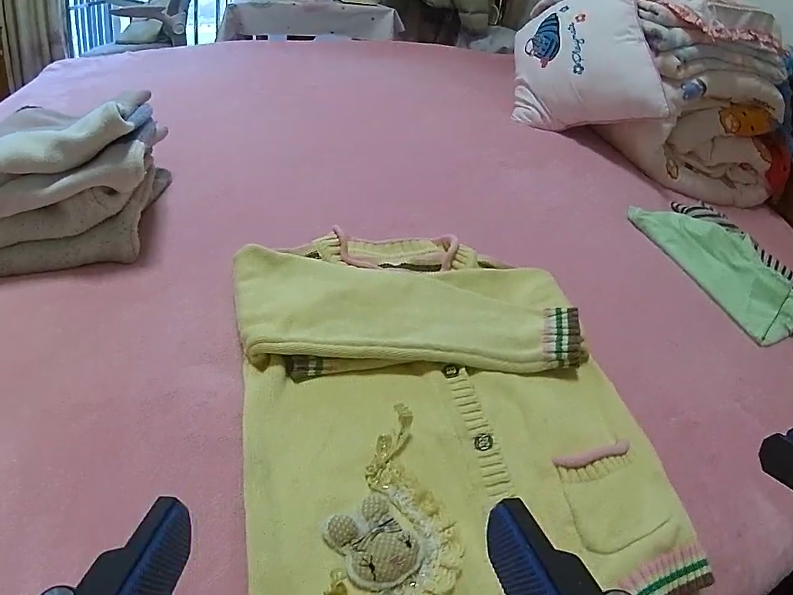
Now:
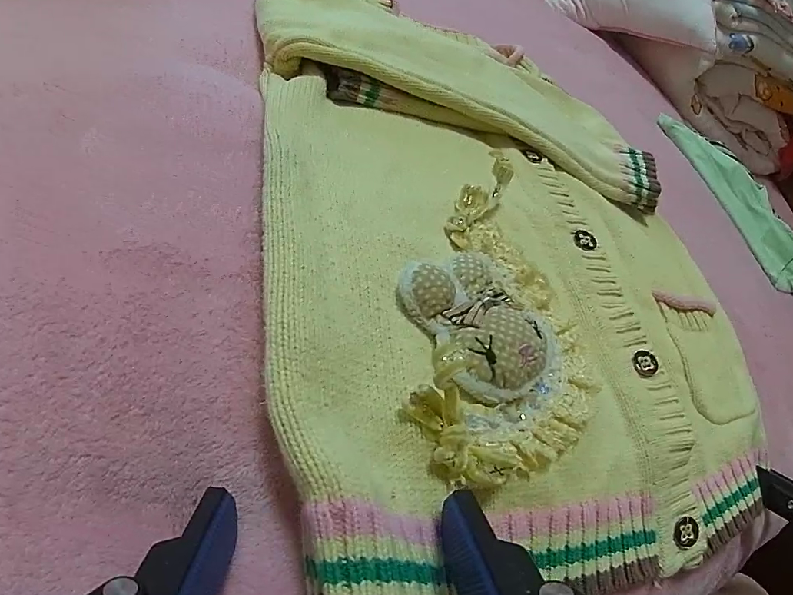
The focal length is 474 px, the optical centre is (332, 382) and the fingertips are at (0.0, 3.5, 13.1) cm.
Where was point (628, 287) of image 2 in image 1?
[527, 465]
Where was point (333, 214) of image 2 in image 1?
[284, 491]
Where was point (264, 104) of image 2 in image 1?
[244, 401]
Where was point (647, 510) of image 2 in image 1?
out of view
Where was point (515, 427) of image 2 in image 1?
out of view
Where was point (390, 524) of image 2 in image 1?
out of view
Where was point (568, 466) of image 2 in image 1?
out of view
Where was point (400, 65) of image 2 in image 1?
[335, 334]
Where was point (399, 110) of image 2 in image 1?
[340, 371]
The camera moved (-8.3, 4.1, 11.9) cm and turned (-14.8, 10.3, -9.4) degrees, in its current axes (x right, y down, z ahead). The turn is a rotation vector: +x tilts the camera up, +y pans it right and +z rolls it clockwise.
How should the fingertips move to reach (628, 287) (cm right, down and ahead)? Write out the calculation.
Match in image 1: (527, 465)
Lens distortion: too large to triangulate
Estimated depth ~ 20.1 cm
Right of the camera ~ 14.9 cm
Down from the camera ~ -4.8 cm
From the fingertips = (right, down, depth) - fingertips = (14.9, -4.8, 20.1) - (0.0, 3.5, 13.1) = (14.9, -8.3, 7.0) cm
Is that point where the fingertips would close? no
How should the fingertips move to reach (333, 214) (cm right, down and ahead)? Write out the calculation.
Match in image 1: (284, 491)
Lens distortion: small
Corrected for the turn = (284, 491) rotated by (14.8, -10.3, 9.4) degrees = (190, 352)
Disparity in x = 190 - 333 = -143 px
Pixels from centre = 190 - 332 = -142 px
Depth = (focal length * move right - pixels from centre * move ahead) / disparity = (474 * (-8.3) - (-142) * 11.9) / (-143) = (-3934.2 - (-1689.8)) / (-143) = -2244.4 / (-143) = 15.7 cm
Right of the camera ~ 0.0 cm
Down from the camera ~ -5.8 cm
From the fingertips = (right, down, depth) - fingertips = (0.0, -5.8, 15.7) - (0.0, 3.5, 13.1) = (0.0, -9.3, 2.6) cm
Is that point where the fingertips would close? no
